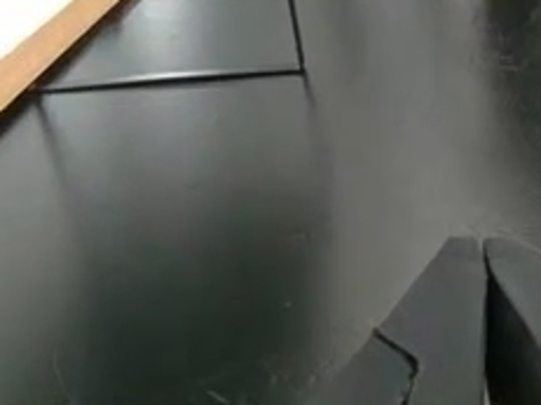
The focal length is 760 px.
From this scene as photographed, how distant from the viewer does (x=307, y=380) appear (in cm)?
29.7

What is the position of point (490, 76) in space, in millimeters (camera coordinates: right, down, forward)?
(140, -81, 465)

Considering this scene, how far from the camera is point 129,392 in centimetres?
31.5

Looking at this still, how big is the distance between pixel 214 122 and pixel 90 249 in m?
0.12

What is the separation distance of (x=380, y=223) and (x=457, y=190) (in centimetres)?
4.4

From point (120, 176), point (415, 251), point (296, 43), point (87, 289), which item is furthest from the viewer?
point (296, 43)

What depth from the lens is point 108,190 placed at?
44.6cm

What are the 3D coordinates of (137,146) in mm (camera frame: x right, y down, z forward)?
(-79, -35, 484)

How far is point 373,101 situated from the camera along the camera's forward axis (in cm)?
46.7

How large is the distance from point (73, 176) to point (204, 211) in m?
0.10

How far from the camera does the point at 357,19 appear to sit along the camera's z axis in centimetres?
58.1

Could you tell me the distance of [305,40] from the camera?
565 mm

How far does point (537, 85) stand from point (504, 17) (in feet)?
0.37

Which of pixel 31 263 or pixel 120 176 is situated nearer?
pixel 31 263

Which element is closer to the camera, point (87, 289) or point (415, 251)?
point (415, 251)

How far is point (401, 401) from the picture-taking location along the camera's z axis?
6.2cm

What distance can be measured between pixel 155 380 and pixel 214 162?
0.16 metres

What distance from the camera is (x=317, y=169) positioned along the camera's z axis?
417 mm

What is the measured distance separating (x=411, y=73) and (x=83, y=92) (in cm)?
23.7

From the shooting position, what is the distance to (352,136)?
437mm

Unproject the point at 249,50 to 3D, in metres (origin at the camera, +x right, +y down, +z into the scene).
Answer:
(-0.014, -0.114, 0.572)

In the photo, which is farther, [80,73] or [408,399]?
[80,73]

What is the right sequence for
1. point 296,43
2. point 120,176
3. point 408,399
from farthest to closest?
point 296,43, point 120,176, point 408,399
